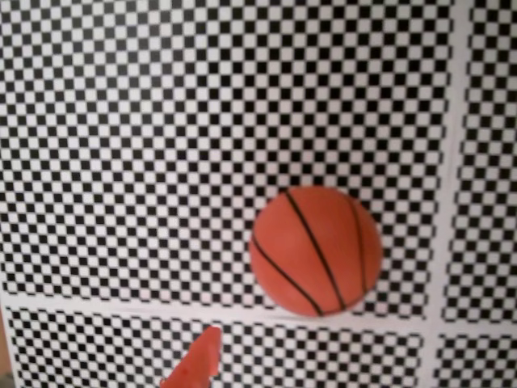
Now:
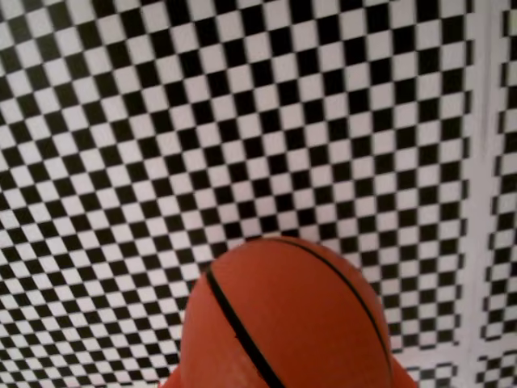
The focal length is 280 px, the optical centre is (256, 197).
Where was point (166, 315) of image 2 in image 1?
[224, 261]
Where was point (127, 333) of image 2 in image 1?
[192, 269]
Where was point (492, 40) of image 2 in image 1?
[451, 133]
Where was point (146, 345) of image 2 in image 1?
[202, 282]
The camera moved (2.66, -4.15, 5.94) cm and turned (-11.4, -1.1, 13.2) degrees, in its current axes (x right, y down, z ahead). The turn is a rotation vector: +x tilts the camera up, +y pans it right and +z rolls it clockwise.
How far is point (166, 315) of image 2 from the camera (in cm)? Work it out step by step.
Match in image 1: (224, 261)
Lens distortion: small
Corrected for the turn = (224, 261) rotated by (11.4, 1.1, -13.2) degrees = (239, 209)
Shift in y = 209 − 315 = -106 px
Pixels from centre = 209 − 197 = 12 px
Depth = (focal length × move down − pixels from centre × move ahead) ÷ shift = (280 × (-4.15) − 12 × 5.94) ÷ (-106) = (-1162 − 71.28) ÷ (-106) = -1233.28 ÷ (-106) = 11.6 cm
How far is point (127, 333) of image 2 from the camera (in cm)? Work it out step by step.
Match in image 1: (192, 269)
Lens distortion: small
Corrected for the turn = (192, 269) rotated by (11.4, 1.1, -13.2) degrees = (211, 224)
Shift in y = 224 − 333 = -109 px
Pixels from centre = 224 − 197 = 27 px
Depth = (focal length × move down − pixels from centre × move ahead) ÷ shift = (280 × (-4.15) − 27 × 5.94) ÷ (-109) = (-1162 − 160.38) ÷ (-109) = -1322.38 ÷ (-109) = 12.1 cm
